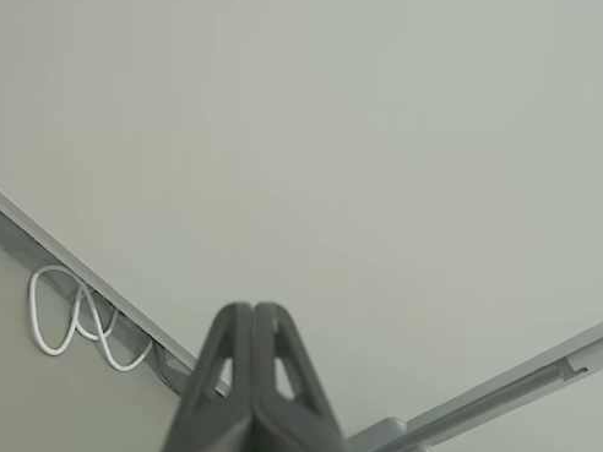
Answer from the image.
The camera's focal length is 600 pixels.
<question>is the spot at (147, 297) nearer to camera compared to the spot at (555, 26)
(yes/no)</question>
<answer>No.</answer>
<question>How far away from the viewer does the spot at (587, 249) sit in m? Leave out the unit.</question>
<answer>0.765</answer>
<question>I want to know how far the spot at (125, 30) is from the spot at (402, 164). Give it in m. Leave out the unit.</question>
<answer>0.338</answer>
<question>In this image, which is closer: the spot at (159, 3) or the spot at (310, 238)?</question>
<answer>spot at (159, 3)</answer>
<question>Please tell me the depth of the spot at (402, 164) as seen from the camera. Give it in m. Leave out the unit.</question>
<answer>0.710</answer>
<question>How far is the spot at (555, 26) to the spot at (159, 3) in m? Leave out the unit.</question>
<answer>0.404</answer>
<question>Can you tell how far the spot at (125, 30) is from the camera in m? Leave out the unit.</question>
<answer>0.637</answer>
